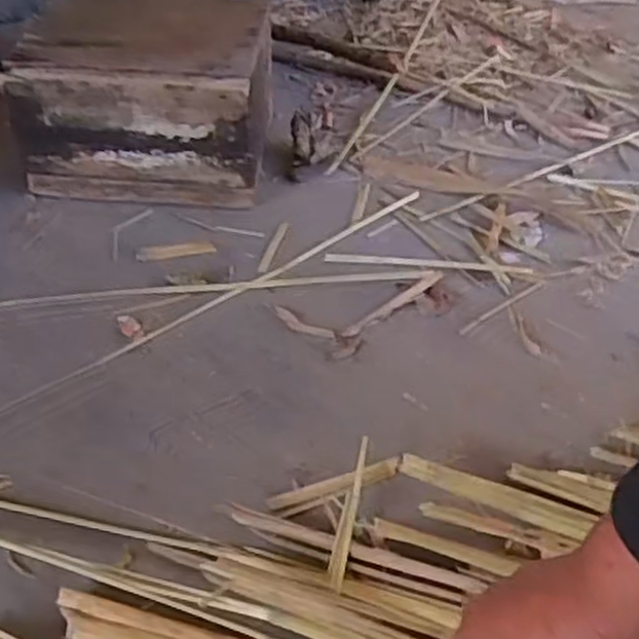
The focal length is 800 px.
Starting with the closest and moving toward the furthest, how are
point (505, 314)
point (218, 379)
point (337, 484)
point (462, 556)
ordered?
1. point (462, 556)
2. point (337, 484)
3. point (218, 379)
4. point (505, 314)

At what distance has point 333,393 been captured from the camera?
0.67 m

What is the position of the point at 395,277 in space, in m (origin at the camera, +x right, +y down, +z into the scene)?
(0.073, -0.040, 0.775)

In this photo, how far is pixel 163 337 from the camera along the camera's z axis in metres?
0.71

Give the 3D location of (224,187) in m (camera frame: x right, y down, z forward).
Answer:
(-0.100, -0.139, 0.839)

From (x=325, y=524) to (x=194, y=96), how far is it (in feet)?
1.39

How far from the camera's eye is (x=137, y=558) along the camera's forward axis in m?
0.56

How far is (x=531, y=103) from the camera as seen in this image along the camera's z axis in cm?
102.3

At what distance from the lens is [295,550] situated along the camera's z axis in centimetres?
56.1

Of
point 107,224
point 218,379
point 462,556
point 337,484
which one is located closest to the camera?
point 462,556

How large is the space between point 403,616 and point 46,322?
0.41m

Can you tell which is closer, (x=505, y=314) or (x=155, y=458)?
(x=155, y=458)

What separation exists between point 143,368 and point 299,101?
48.4 cm

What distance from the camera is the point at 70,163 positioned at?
822 millimetres

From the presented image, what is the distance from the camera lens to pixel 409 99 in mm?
1027

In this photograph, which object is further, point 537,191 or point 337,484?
point 537,191

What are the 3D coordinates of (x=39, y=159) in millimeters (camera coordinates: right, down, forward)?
(-290, -165, 821)

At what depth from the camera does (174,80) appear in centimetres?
75.6

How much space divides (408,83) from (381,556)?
673 mm

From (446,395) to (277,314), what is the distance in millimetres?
172

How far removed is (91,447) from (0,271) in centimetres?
25.4

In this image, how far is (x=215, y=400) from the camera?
664 mm

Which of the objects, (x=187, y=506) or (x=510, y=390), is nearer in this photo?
(x=187, y=506)
